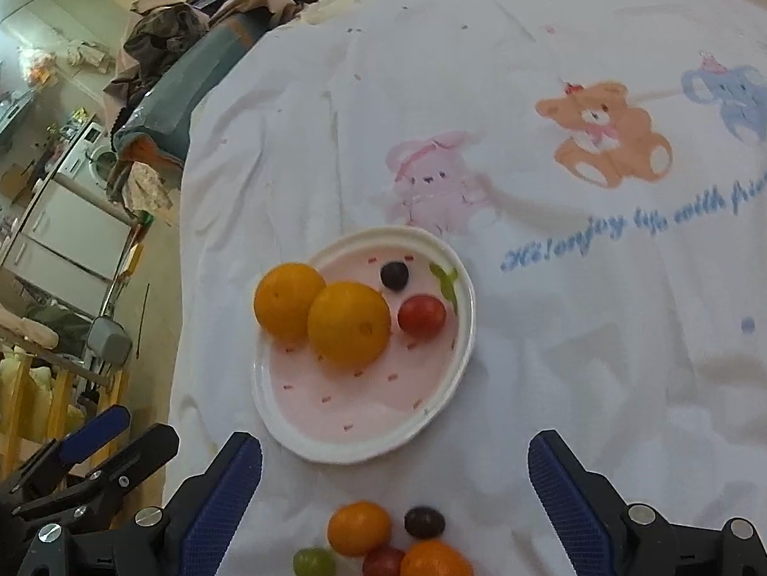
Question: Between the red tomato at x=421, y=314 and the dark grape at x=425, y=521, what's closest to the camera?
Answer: The dark grape is in front.

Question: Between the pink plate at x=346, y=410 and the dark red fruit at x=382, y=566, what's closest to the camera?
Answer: The dark red fruit is in front.

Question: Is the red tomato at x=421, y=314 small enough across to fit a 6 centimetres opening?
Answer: Yes

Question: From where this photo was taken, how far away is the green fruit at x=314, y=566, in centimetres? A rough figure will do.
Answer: It's roughly 23 centimetres from the lens.

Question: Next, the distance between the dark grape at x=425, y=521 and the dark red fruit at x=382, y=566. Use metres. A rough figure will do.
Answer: It comes to 0.04 metres.

